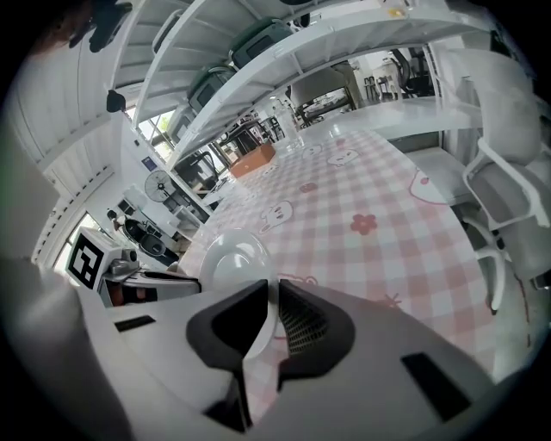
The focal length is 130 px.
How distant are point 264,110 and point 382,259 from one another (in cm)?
444.3

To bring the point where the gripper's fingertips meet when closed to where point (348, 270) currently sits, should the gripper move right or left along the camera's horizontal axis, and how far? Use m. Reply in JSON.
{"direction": "right", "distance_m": 0.085}

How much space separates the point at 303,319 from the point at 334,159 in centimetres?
34.4

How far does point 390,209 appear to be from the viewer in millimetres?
137

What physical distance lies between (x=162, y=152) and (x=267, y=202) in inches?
200.07

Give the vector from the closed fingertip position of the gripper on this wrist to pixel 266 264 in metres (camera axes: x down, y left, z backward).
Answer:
(-0.006, 0.003, -0.016)

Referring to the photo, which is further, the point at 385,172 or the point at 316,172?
the point at 316,172

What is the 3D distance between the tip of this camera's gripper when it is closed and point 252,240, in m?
0.049

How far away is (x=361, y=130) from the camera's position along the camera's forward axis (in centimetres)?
34.4

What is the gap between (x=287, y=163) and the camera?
47.3 cm

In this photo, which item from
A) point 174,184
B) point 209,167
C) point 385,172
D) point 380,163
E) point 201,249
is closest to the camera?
point 385,172

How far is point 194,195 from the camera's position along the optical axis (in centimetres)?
88.7

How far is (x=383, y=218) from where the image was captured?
0.137 metres

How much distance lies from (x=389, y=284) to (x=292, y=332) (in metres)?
0.098

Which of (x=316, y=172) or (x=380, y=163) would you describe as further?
(x=316, y=172)

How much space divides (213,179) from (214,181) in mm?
29

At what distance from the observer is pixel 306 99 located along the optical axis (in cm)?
80.8

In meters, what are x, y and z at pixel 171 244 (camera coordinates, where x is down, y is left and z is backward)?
(0.692, 2.675, -2.770)

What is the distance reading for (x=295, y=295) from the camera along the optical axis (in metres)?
0.082

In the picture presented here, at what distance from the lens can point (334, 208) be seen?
0.195 meters

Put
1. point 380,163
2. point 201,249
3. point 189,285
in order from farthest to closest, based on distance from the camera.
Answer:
1. point 201,249
2. point 380,163
3. point 189,285

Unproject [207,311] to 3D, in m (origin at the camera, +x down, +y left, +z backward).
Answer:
(0.051, 0.037, -0.057)

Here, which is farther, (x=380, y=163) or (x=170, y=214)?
(x=170, y=214)

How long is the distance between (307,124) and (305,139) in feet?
2.268

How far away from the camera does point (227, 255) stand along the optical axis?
6.34 inches

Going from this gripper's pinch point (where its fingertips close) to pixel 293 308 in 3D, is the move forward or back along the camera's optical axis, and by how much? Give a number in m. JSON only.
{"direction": "back", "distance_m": 0.023}

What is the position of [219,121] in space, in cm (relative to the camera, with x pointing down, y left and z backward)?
(-66.4, 39.7, -74.2)
